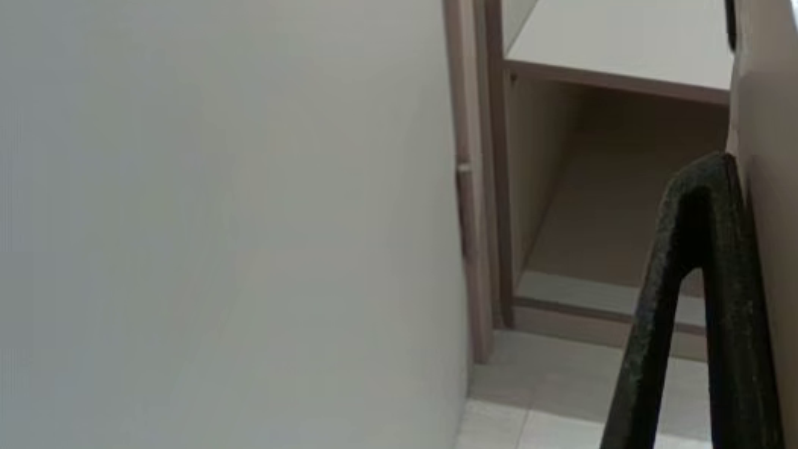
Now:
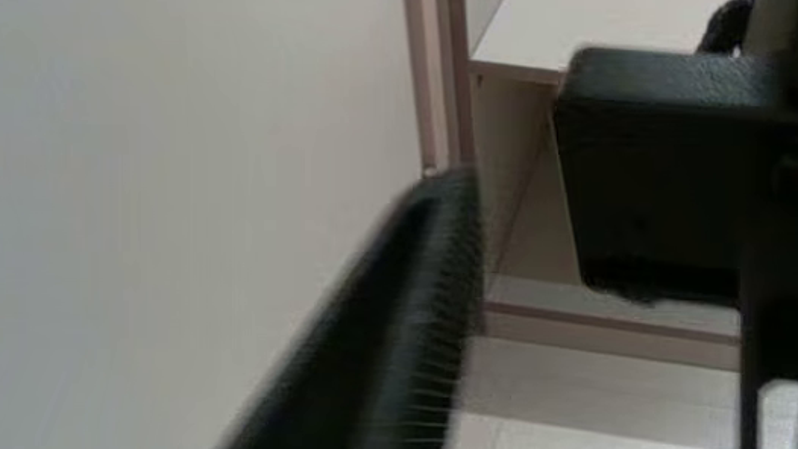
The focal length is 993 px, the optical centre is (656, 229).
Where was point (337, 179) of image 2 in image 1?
[376, 168]
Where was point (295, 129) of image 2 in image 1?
[338, 117]
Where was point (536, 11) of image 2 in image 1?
[570, 16]
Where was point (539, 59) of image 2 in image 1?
[573, 61]
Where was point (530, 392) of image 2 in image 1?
[554, 385]
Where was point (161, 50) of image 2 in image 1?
[220, 36]
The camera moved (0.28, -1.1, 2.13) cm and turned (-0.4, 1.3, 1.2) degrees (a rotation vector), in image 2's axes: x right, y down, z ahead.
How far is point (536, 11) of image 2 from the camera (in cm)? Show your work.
In image 1: (570, 16)
Lens distortion: small
With the camera's turn undone = (570, 16) rotated by (0.4, -1.3, -1.2) degrees = (543, 10)
Disparity in x = 543 - 536 = 7 px, too small to triangulate
Depth by eye ≈ 115.0 cm
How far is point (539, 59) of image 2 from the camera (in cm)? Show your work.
In image 1: (573, 61)
Lens distortion: small
With the camera's turn undone = (573, 61) rotated by (0.4, -1.3, -1.2) degrees = (547, 56)
Disparity in x = 547 - 539 = 8 px, too small to triangulate
Depth by eye ≈ 106.7 cm
